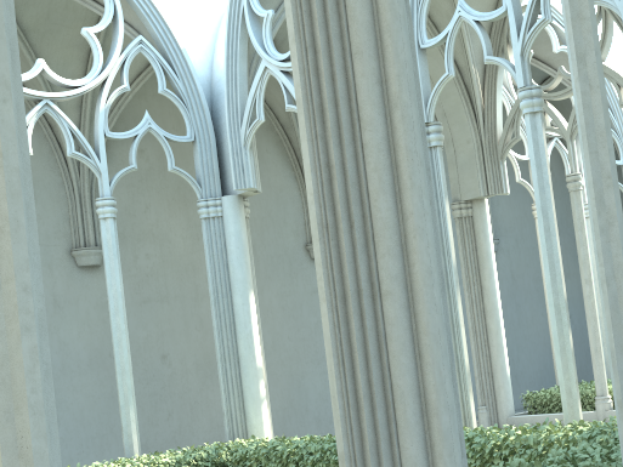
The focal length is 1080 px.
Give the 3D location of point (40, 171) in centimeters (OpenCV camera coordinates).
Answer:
(-423, -96, 1760)

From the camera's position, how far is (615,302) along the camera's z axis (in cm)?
571

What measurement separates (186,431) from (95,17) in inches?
268

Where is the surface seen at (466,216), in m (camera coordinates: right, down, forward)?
(2.47, -0.27, 17.02)

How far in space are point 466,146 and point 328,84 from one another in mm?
12484

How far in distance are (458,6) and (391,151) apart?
6.50m

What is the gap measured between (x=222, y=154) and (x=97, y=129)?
5.60 feet

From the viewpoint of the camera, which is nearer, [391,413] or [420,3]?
[391,413]

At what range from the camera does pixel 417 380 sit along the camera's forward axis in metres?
4.53

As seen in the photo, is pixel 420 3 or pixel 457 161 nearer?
pixel 420 3

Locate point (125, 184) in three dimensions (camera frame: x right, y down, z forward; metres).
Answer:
(-3.06, -0.79, 18.43)

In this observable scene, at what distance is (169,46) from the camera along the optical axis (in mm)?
14360

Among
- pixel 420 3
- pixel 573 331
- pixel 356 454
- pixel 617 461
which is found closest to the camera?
pixel 356 454

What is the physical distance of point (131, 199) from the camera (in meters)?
18.4

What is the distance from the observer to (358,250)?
4.59m

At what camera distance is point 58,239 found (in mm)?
17575

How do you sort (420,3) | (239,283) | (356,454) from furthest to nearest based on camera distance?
(239,283), (420,3), (356,454)

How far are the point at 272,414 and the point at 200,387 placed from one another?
59.9 inches

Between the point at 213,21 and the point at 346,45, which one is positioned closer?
the point at 346,45

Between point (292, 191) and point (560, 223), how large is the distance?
25.0 feet

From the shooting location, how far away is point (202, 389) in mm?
18575

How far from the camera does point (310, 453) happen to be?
11236 millimetres

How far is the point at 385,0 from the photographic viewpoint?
470 cm
